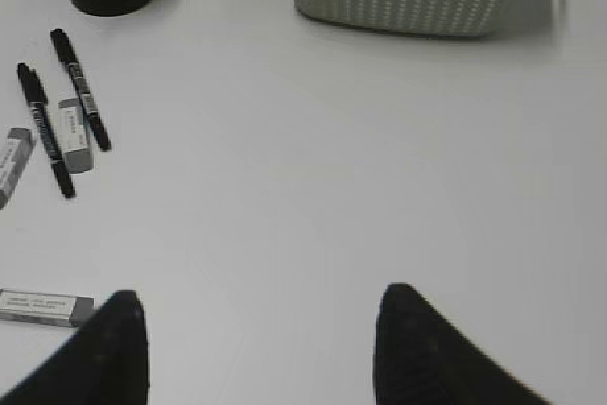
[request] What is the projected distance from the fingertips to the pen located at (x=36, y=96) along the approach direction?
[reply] About 0.355m along the axis.
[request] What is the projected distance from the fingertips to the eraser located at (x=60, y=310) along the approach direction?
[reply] About 0.201m along the axis.
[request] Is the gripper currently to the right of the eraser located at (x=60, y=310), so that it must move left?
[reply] yes
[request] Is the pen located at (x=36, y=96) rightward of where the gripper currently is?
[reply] no
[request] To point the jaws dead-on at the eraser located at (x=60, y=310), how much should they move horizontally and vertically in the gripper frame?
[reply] Go 0.108m to the left and 0.126m down.
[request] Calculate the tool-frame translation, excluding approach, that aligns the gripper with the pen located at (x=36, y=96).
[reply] You'd move 0.155m to the left and 0.048m down.
